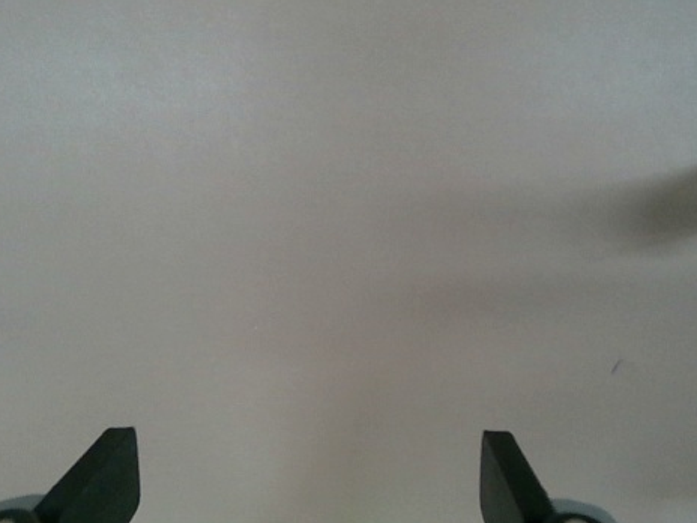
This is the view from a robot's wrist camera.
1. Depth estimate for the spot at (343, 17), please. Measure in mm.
It's about 582 mm away.
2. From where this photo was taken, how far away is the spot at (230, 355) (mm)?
Somewhere near 657 mm.
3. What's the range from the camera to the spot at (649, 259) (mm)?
650 mm, roughly.
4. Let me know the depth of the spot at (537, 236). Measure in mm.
The depth is 639 mm.
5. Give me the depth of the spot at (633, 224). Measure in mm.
Looks like 641 mm.
